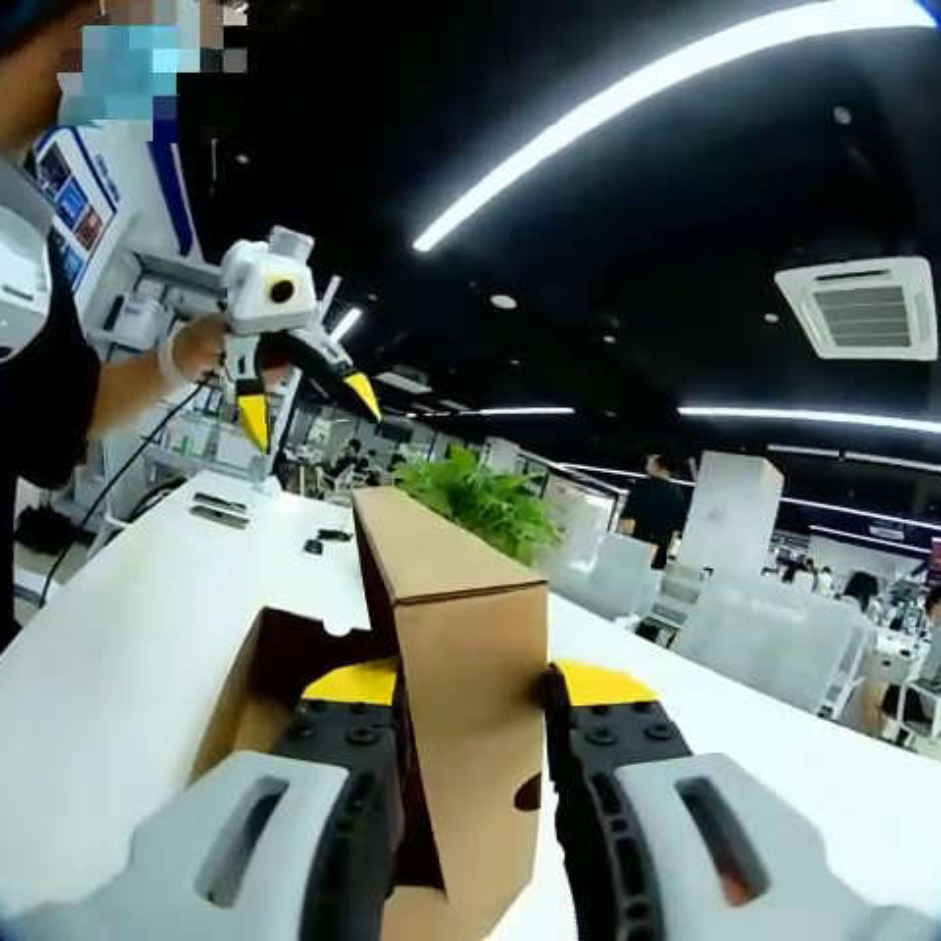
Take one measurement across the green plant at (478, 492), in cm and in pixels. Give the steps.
True size ≈ 31.5 cm
Edges: (425, 461), (558, 540)
Size in the image = √((558 − 425)² + (540 − 461)²) = 155 px
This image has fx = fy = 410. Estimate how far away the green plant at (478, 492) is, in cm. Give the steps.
Distance from the camera = focal length × true size ÷ size in the image = 410 × 31.5 ÷ 155 = 83.3 cm
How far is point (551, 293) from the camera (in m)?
3.022
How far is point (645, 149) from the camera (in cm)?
138.2
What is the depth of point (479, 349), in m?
4.523
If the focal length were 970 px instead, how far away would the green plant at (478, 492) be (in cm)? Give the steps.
Distance from the camera = focal length × true size ÷ size in the image = 970 × 31.5 ÷ 155 = 197.1 cm
